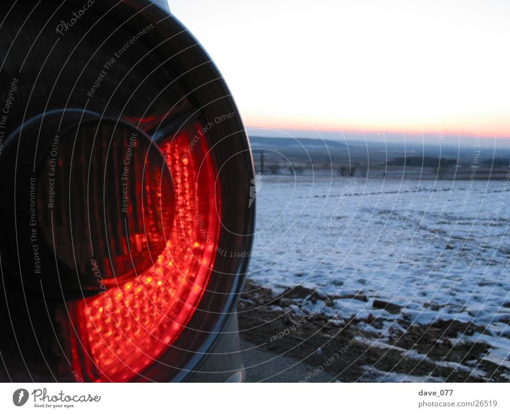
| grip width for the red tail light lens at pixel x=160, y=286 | 5.2 cm |
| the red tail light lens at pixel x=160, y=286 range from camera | 42.0 cm |
